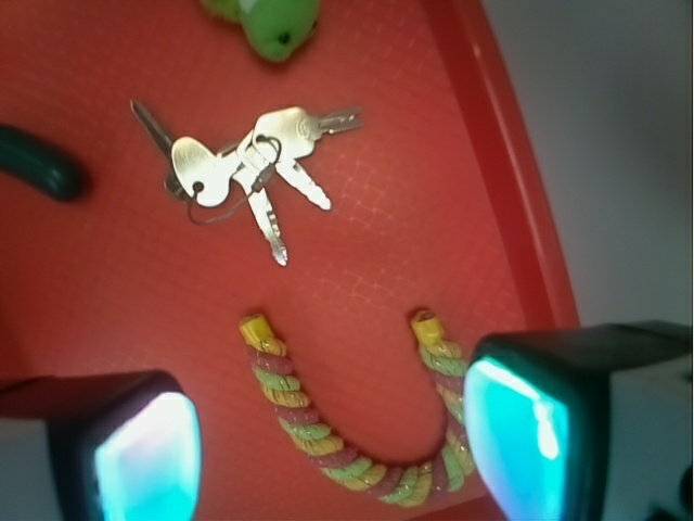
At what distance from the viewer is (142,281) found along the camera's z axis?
0.177 m

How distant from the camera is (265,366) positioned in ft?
0.545

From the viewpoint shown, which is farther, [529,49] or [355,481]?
[355,481]

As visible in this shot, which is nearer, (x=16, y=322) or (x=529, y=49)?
(x=529, y=49)

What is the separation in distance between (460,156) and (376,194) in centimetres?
4.5

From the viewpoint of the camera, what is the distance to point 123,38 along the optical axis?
16.2 cm

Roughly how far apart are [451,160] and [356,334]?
0.322 feet

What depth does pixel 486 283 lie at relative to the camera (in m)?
0.180

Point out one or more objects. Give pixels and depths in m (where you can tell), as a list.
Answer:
- green plush toy (272, 22): 0.137 m
- rope (337, 460)
- dark pickle (38, 163): 0.151 m
- keys (251, 167): 0.169 m

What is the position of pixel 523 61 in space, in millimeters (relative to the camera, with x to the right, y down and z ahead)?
(89, -94, 156)

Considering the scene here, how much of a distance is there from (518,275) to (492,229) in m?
0.027

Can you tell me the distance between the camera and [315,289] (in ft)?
0.587

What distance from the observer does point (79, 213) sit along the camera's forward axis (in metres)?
0.172

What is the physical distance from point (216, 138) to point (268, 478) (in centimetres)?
18.0

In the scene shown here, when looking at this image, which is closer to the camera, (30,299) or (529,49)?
(529,49)

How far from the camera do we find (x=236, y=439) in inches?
7.44

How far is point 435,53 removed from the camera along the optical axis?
0.542 feet

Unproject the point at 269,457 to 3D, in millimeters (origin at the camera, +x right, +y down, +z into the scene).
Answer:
(-33, 104, 191)
